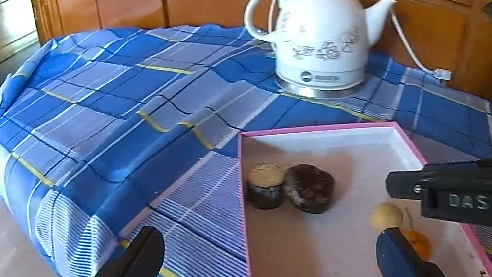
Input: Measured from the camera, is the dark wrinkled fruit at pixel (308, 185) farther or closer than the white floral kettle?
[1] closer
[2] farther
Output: 1
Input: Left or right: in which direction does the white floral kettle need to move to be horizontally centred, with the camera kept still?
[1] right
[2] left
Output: 2
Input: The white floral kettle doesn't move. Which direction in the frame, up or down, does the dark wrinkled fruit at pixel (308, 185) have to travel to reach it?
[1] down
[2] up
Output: 2
